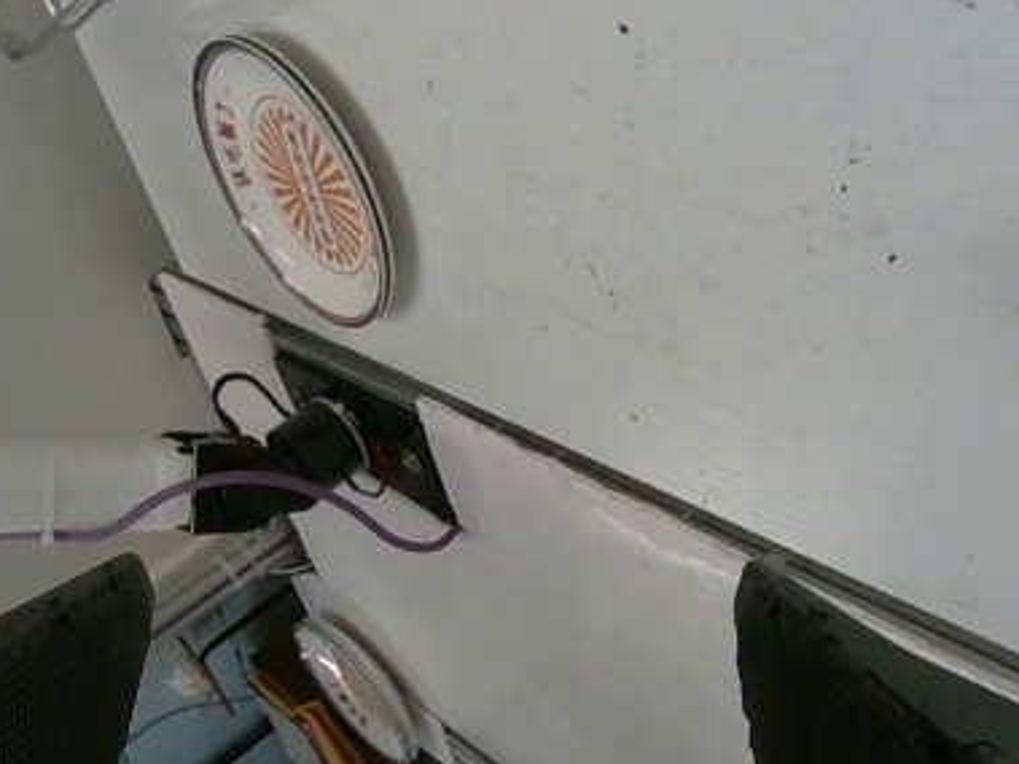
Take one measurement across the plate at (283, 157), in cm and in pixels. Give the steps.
Real span: about 17.8 cm
Opposite edges: (223, 37), (365, 321)
Apparent span = sqrt((365 - 223)^2 + (321 - 37)^2) = 318 px
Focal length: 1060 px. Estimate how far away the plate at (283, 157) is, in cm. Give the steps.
Depth = focal length * real span / apparent span = 1060 * 17.8 / 318 = 59.3 cm
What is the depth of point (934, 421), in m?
0.376
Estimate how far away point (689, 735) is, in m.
0.672
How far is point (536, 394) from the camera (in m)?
0.582
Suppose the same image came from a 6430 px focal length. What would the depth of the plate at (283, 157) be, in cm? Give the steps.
Depth = focal length * real span / apparent span = 6430 * 17.8 / 318 = 359.9 cm
